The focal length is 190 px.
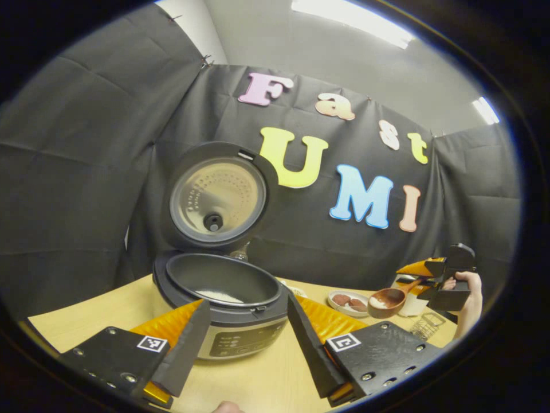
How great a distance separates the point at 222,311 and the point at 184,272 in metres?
0.176

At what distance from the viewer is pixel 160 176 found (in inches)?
31.84

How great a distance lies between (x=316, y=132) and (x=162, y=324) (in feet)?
3.760

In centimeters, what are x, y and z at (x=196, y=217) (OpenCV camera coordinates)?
(-17.7, 2.9, 38.9)

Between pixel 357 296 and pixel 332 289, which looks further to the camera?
pixel 332 289

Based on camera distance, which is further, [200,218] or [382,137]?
[382,137]

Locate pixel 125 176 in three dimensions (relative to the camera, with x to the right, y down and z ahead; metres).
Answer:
(-0.670, -0.164, 0.617)

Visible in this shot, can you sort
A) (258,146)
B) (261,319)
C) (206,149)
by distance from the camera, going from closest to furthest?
(261,319)
(206,149)
(258,146)

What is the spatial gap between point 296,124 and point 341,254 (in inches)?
35.18

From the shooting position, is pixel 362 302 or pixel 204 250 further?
pixel 362 302

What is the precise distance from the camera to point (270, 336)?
9.18 inches

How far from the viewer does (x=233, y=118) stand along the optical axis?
959mm

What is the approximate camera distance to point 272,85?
1.035 metres

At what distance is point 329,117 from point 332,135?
16.0cm

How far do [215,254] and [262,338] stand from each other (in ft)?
0.893

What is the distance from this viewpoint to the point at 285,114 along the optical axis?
1.007 m

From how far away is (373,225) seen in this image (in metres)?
0.984

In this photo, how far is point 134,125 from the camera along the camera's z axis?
604 millimetres

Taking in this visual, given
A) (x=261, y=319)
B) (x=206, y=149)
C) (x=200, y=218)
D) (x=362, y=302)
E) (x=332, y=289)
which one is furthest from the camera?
(x=332, y=289)

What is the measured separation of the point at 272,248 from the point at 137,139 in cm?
93.5

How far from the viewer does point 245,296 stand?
395mm

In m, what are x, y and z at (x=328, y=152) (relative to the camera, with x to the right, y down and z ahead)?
(0.318, -0.352, 0.992)

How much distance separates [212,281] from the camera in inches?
15.28
